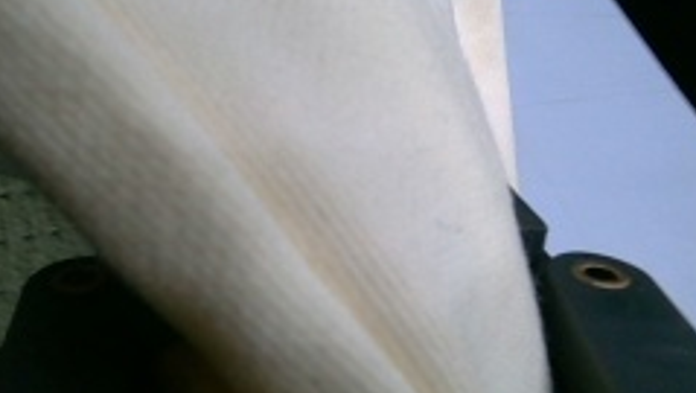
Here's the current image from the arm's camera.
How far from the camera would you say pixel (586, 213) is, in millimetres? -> 493
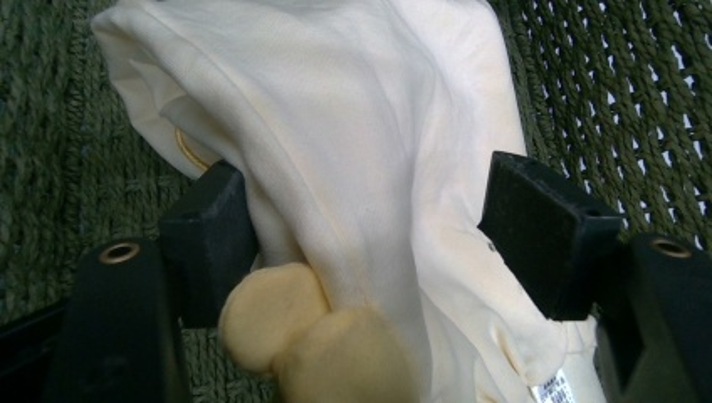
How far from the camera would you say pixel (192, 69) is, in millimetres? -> 88
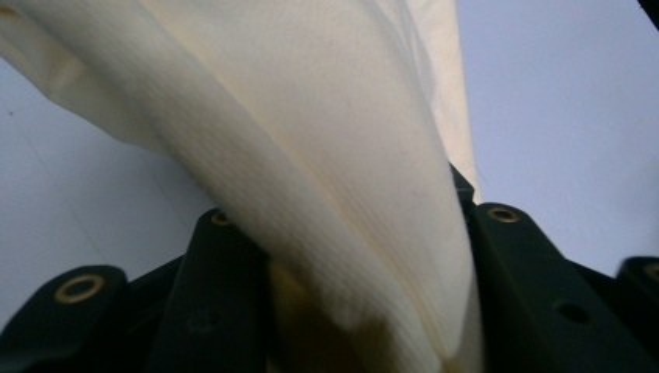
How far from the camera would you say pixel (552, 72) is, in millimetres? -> 247
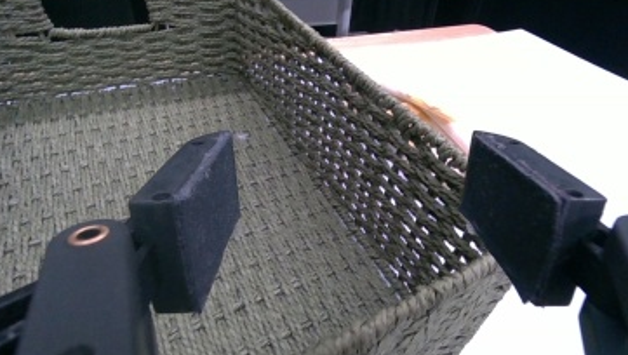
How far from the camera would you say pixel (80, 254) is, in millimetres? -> 66
